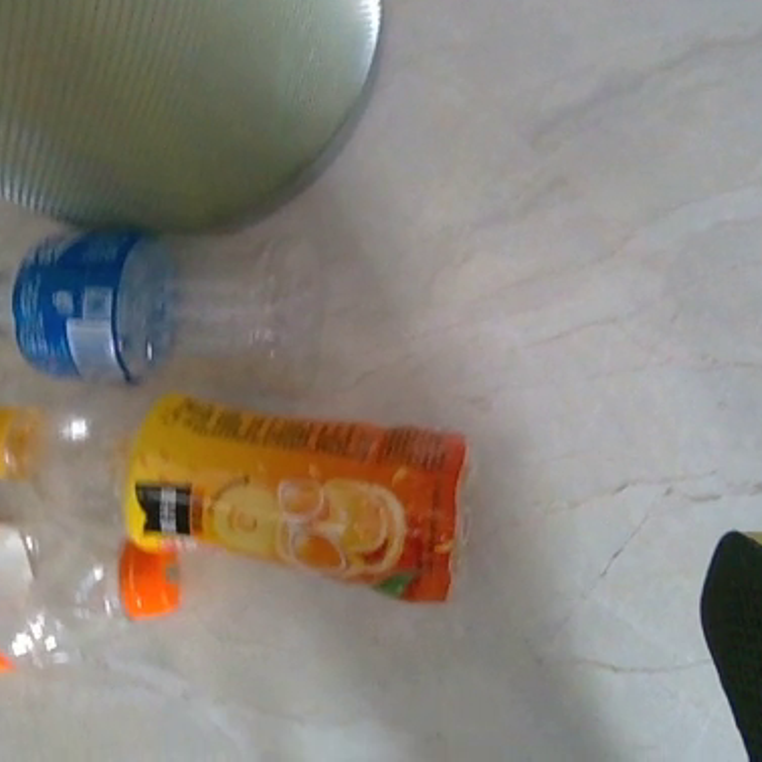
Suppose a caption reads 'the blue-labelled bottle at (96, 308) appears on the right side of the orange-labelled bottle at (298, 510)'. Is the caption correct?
No
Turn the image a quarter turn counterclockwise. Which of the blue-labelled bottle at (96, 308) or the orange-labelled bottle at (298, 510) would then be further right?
The orange-labelled bottle
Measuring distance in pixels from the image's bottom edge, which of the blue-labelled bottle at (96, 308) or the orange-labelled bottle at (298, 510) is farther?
The blue-labelled bottle
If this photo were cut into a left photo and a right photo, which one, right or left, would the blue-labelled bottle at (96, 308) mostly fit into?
Left
